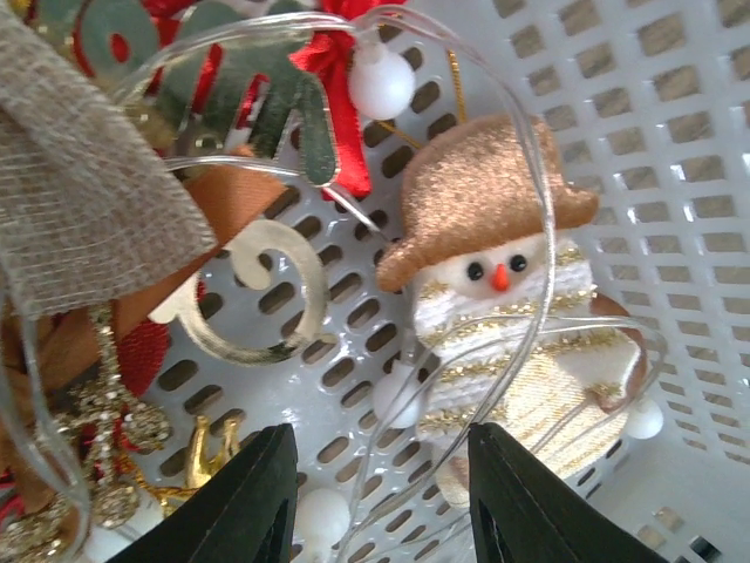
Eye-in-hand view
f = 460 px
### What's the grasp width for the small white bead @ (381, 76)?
Just about 1.6 centimetres.

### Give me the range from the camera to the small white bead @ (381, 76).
Roughly 10.4 centimetres.

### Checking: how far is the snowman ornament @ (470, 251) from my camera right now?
I'd say 12.1 centimetres.

